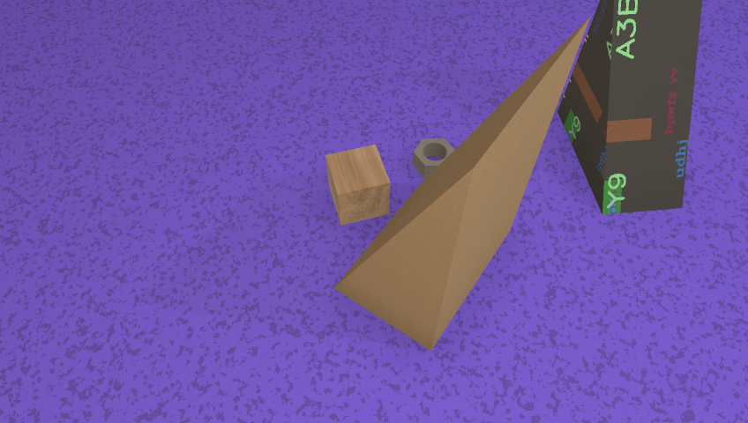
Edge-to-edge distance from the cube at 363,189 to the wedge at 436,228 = 0.4 centimetres
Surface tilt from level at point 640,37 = 51 deg
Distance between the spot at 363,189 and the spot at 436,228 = 15.2 centimetres
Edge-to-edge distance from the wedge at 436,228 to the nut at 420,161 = 0.7 centimetres
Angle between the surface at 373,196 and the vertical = 0 deg
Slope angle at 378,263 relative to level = 90 deg
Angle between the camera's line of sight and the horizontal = 54 deg
